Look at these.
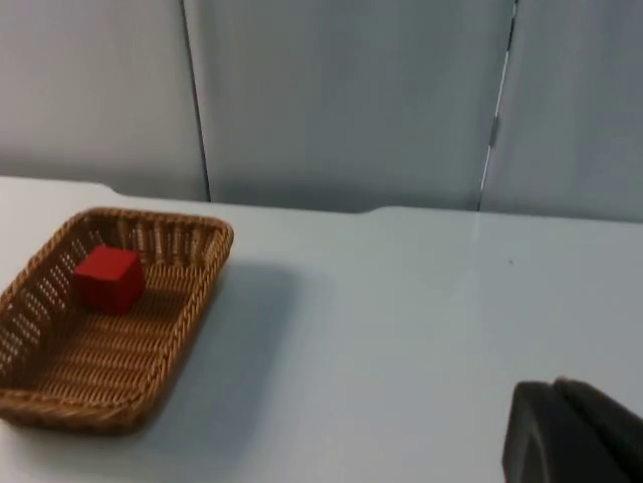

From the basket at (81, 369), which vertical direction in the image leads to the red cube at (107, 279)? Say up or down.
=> up
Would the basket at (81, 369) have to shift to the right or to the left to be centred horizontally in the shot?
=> right
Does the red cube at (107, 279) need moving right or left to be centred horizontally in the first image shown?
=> right
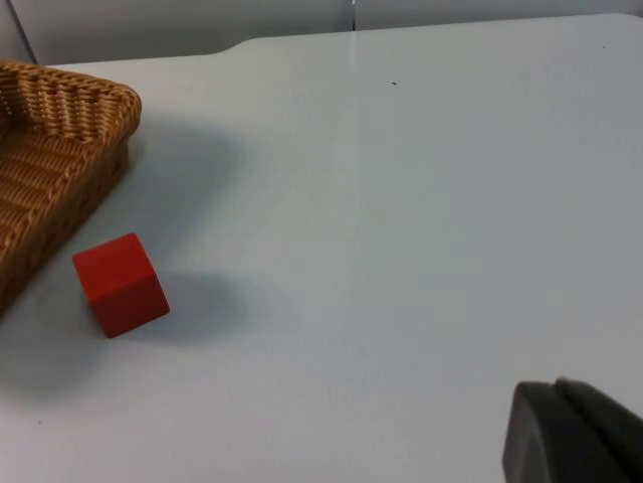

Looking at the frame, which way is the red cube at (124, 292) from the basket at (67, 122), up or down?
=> down
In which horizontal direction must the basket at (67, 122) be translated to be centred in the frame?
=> right
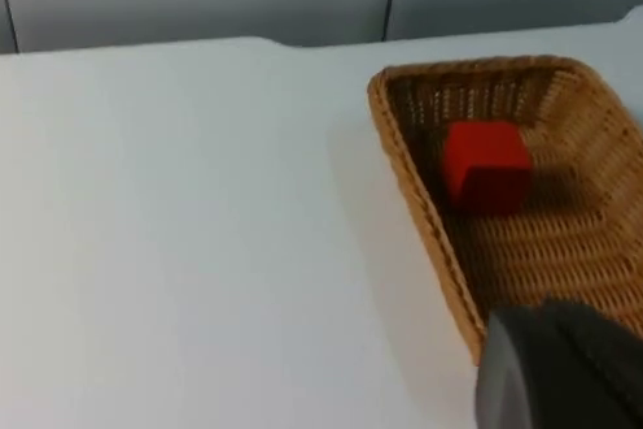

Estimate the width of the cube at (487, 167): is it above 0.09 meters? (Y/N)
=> N
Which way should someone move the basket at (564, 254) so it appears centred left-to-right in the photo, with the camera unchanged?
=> left
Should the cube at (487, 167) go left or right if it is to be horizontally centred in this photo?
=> left
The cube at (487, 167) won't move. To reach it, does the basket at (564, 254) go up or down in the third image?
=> up
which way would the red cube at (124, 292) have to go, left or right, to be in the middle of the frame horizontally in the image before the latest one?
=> right
